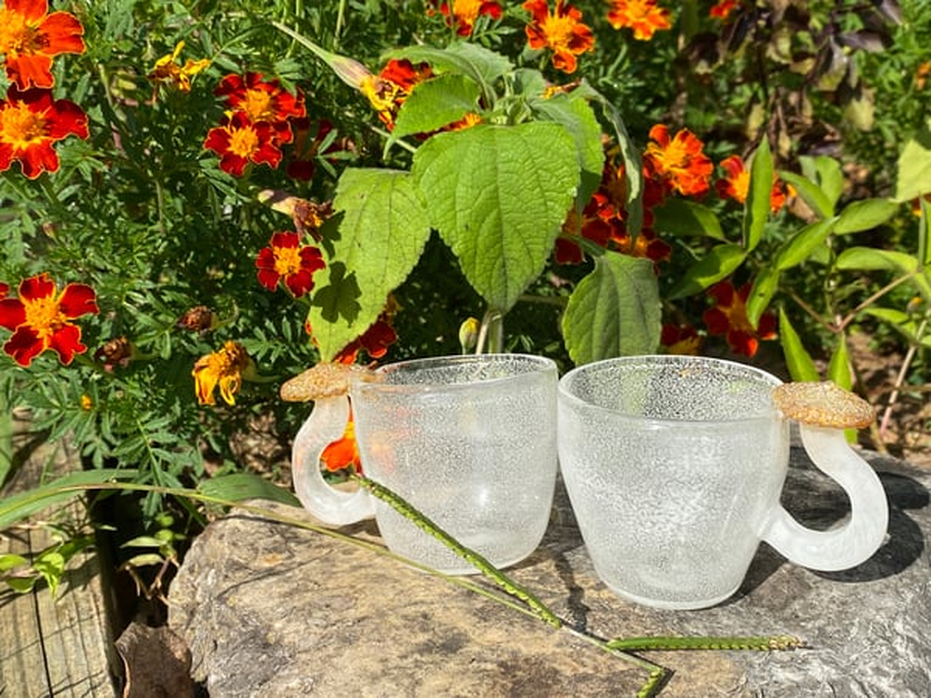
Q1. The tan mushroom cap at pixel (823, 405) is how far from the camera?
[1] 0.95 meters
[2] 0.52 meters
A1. 2

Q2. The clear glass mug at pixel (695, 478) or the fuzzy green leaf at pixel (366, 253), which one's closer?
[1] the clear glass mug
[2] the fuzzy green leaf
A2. 1

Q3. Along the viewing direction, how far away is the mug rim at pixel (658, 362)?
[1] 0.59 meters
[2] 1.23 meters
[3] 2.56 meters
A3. 1

